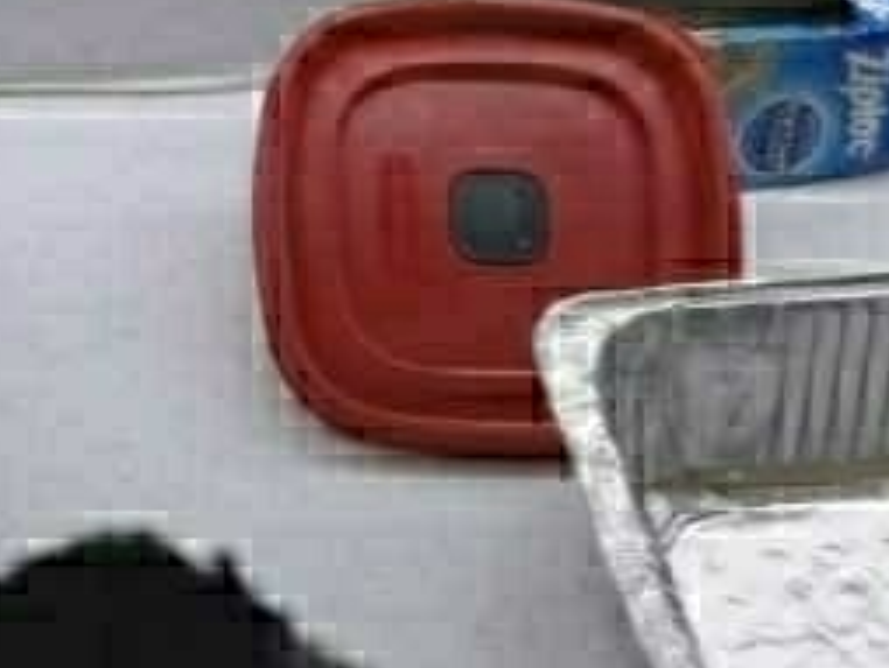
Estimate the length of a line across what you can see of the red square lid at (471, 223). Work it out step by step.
True size ≈ 13.8 cm
Endpoints: (257, 223), (740, 223)
Apparent size = 740 − 257 = 483 px
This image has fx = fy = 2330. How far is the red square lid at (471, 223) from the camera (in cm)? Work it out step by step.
Depth = focal length × true size ÷ apparent size = 2330 × 13.8 ÷ 483 = 66.6 cm
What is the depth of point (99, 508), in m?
0.628
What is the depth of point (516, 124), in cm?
66.8
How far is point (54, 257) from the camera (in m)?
0.700
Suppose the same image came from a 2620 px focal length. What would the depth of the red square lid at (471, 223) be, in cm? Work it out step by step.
Depth = focal length × true size ÷ apparent size = 2620 × 13.8 ÷ 483 = 74.9 cm
